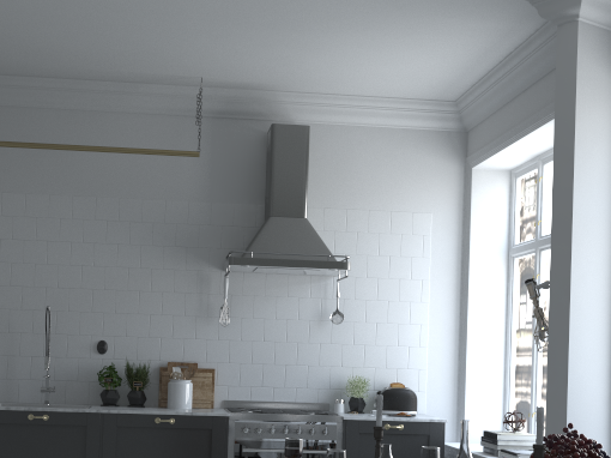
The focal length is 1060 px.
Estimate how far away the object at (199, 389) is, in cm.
772.0
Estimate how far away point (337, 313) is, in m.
7.747
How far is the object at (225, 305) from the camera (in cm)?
765.6
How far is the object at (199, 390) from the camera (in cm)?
766.3
